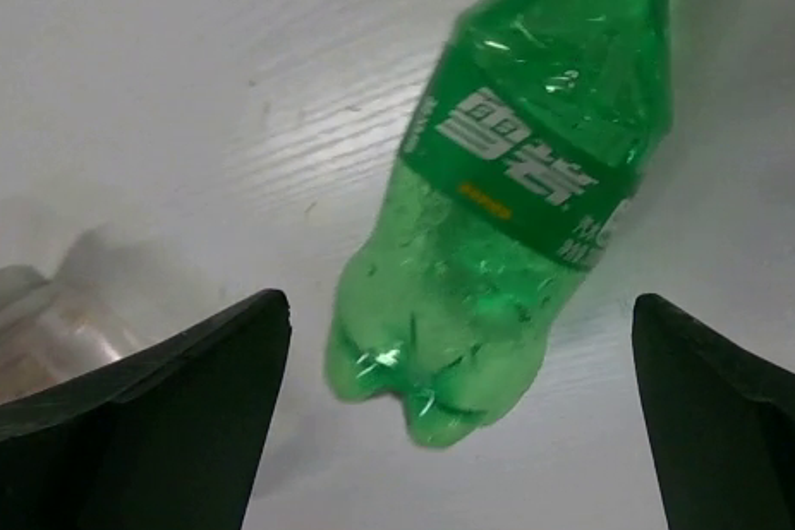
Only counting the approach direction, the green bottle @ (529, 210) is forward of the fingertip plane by 2 centimeters.
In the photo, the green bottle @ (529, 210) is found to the right of the gripper.
